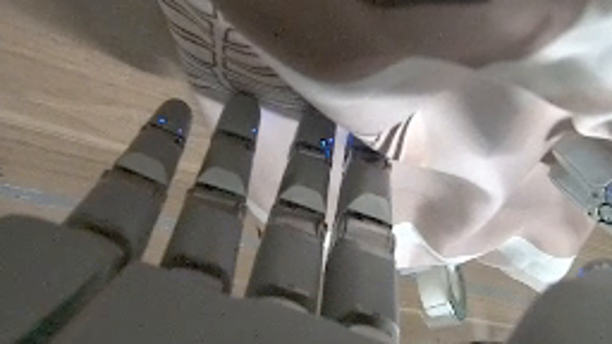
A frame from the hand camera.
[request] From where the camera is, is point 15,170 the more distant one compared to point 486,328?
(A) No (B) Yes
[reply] (A) No
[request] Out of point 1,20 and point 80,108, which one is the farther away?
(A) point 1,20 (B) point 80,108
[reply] (B) point 80,108
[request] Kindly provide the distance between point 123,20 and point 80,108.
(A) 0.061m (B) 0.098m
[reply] (A) 0.061m
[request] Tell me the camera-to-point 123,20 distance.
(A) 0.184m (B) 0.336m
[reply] (A) 0.184m
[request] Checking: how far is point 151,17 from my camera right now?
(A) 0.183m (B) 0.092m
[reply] (A) 0.183m
